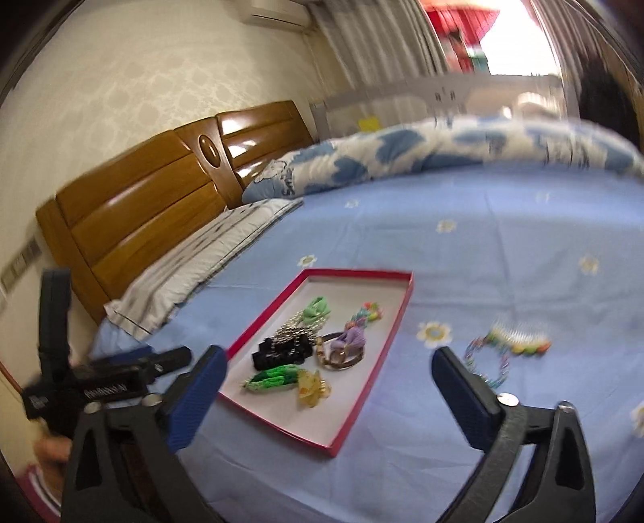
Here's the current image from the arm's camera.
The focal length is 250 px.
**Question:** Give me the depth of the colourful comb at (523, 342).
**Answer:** approximately 219 mm

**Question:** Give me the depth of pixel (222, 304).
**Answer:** approximately 509 mm

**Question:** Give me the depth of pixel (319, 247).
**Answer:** approximately 593 mm

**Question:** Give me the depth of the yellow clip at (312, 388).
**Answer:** approximately 252 mm

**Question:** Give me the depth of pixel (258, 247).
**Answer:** approximately 716 mm

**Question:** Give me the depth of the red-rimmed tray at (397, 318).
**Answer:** approximately 309 mm

